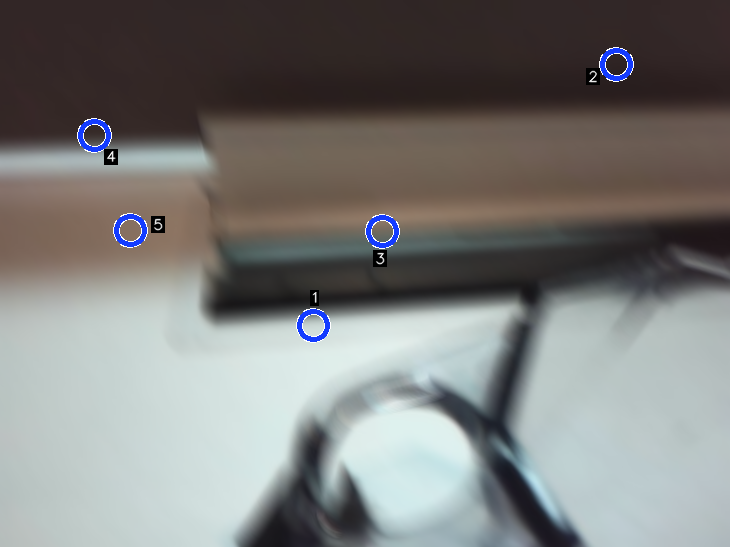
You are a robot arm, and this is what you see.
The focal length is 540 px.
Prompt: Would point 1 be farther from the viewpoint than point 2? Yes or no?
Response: no

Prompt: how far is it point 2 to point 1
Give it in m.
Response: 0.256

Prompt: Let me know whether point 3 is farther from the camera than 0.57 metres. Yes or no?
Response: no

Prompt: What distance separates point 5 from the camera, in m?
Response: 0.313

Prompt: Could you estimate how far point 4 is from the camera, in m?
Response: 0.333

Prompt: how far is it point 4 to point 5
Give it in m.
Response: 0.070

